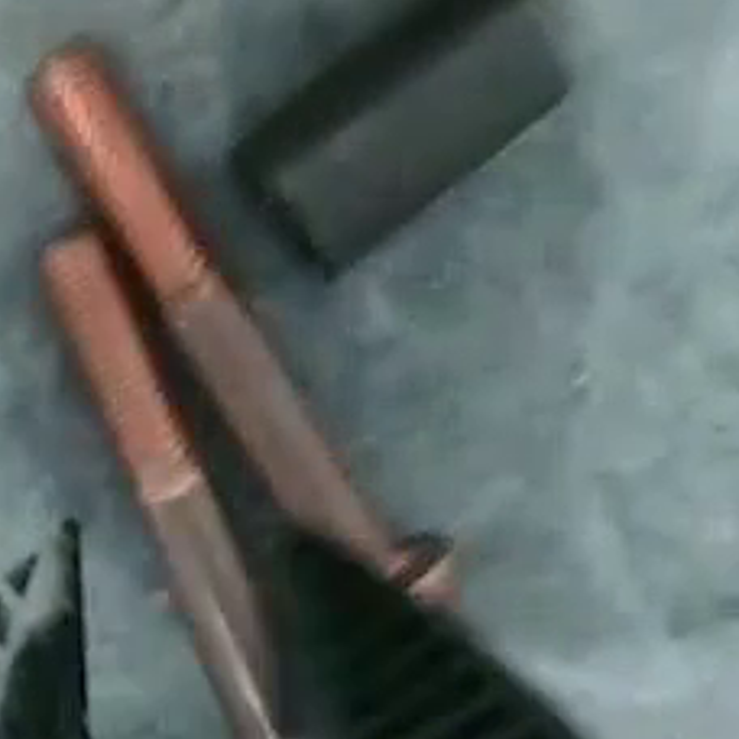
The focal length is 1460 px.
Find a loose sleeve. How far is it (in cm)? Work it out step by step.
Position in the image: (403, 121)
Edges: (268, 222), (536, 8)
Span in pixels = sqrt((536 - 268)**2 + (222 - 8)**2) = 343 px
Actual span ~ 3.3 cm
Distance = focal length * actual span / span in pixels = 1460 * 3.3 / 343 = 14.0 cm
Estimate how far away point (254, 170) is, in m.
0.142
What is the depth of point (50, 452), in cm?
14.8
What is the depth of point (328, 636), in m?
0.116
